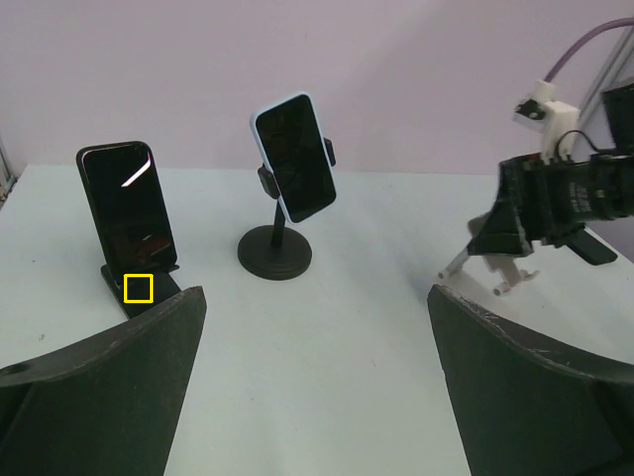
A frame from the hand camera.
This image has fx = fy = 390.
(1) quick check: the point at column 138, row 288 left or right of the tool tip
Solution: left
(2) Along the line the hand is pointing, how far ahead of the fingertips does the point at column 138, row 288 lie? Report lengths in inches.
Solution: 7.2
